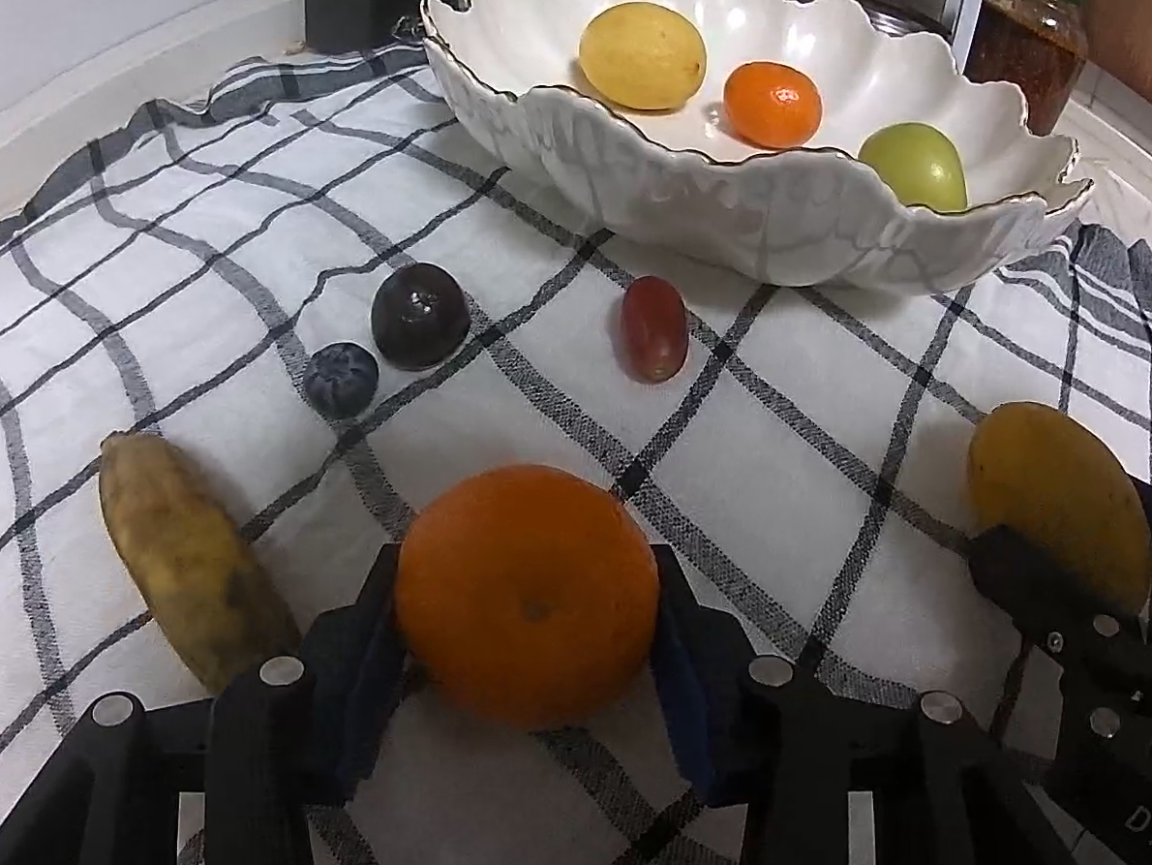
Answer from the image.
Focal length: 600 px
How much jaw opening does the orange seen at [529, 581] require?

4.3 centimeters

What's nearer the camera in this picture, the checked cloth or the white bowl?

the white bowl

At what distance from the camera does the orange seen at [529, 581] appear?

9.0 centimeters

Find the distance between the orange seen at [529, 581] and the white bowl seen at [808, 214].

10.6 centimeters

